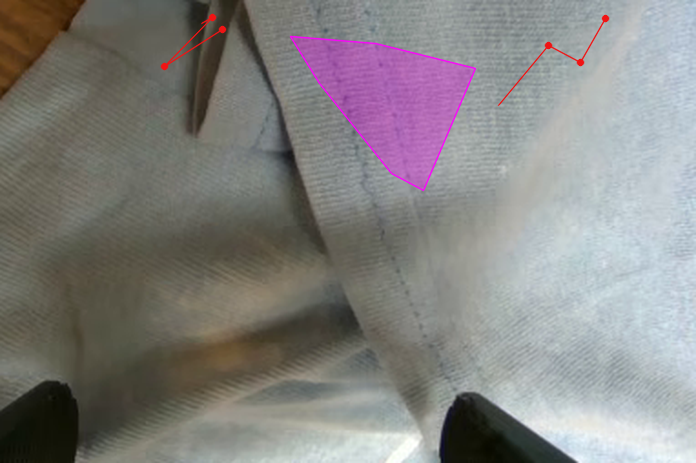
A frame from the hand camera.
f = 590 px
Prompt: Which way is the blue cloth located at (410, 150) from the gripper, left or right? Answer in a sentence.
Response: With the gripper as reference, the blue cloth located at (410, 150) sits to the right.

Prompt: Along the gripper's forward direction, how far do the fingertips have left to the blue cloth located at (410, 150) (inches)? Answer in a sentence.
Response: Along the gripper's pointing direction, the blue cloth located at (410, 150) lies ahead of the fingertips by 0.6 in.

